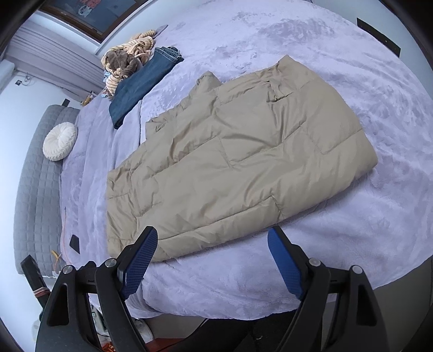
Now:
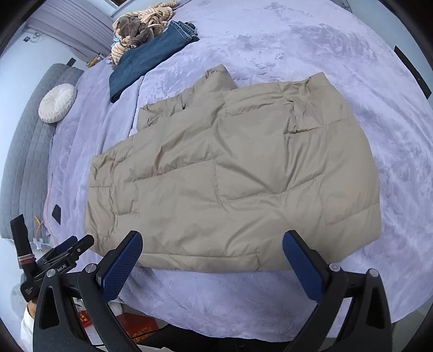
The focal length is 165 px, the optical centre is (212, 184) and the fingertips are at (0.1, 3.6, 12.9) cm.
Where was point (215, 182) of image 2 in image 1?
[224, 152]
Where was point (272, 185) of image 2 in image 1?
[269, 141]
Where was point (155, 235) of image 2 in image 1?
[179, 213]
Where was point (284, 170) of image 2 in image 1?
[275, 127]
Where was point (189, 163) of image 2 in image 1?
[199, 144]
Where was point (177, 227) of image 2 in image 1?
[198, 198]
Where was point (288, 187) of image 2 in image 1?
[283, 139]
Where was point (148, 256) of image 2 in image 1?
[174, 239]
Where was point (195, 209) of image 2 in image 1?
[211, 177]
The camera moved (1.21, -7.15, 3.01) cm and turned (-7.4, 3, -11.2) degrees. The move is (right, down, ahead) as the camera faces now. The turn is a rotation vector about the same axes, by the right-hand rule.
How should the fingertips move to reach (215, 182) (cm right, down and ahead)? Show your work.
In image 1: (224, 152)
Lens distortion: small
With the camera's turn undone = (224, 152) rotated by (7.4, -3, 11.2) degrees = (224, 132)
Shift in y = 132 - 182 = -50 px
Pixels from centre = 132 - 184 = -52 px
Depth = (focal length × move down - pixels from centre × move ahead) / shift = (165 × (-7.15) - (-52) × 3.01) / (-50) = (-1179.75 - (-156.52)) / (-50) = -1023.23 / (-50) = 20.5 cm
Right of the camera = (x - centre x) × depth / focal length = (215 - 212) × 20.5 / 165 = 0.4 cm
Down from the camera = (y - centre y) × depth / focal length = (182 - 184) × 20.5 / 165 = -0.2 cm
From the fingertips = (right, down, depth) - fingertips = (0.4, -0.2, 20.5) - (0.1, 3.6, 12.9) = (0.3, -3.8, 7.6) cm
Between the fingers? no
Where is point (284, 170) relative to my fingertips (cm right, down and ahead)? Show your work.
In image 1: (275, 127)
Lens distortion: too large to triangulate
Depth by eye ≈ 16.7 cm
Right of the camera ≈ 7.8 cm
Down from the camera ≈ -1.4 cm
From the fingertips = (right, down, depth) - fingertips = (7.8, -1.4, 16.7) - (0.1, 3.6, 12.9) = (7.7, -5.0, 3.8) cm
Between the fingers? no
